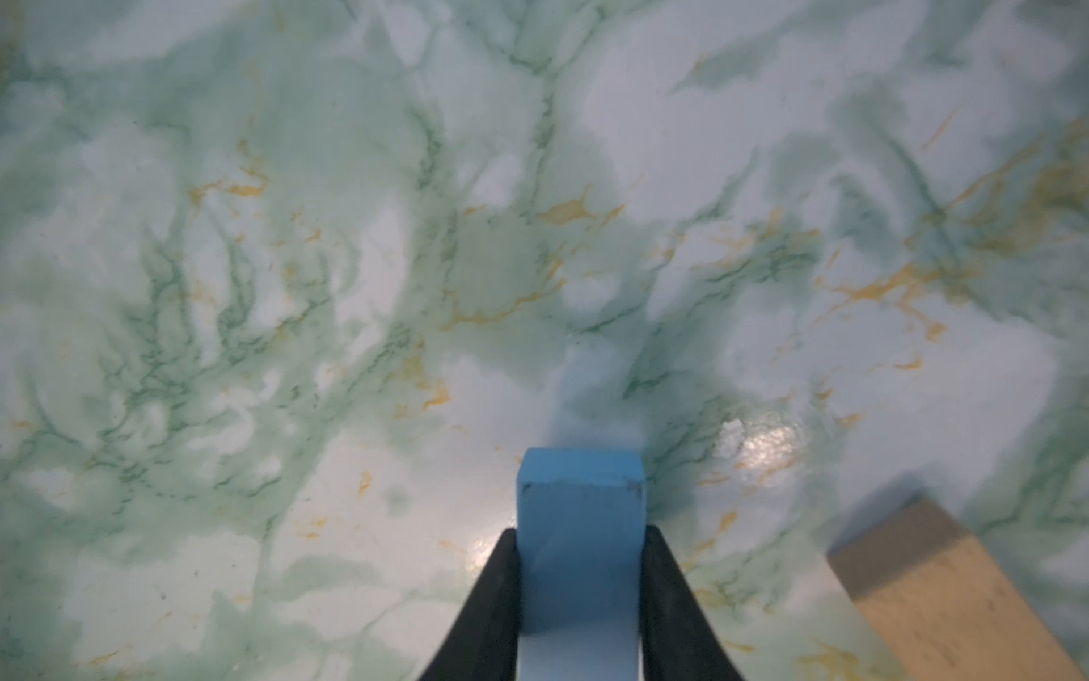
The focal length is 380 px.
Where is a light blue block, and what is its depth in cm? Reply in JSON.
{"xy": [580, 490], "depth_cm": 7.6}
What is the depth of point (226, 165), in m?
0.108
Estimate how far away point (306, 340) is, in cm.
11.2
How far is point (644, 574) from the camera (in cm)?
7.5
